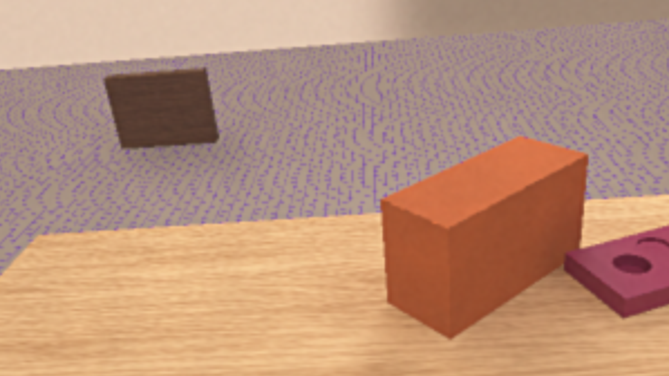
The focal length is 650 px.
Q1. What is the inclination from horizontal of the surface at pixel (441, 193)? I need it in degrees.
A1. 0°

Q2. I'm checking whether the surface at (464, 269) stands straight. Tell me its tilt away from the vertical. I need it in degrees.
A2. 0°

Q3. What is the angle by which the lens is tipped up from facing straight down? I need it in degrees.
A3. 65°

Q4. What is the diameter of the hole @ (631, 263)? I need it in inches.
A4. 1.3 inches

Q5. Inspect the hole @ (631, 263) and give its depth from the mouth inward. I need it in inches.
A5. 0.5 inches

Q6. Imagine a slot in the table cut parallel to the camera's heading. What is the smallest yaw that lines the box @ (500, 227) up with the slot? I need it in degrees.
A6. 54°

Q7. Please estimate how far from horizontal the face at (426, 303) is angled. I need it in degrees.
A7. 90°

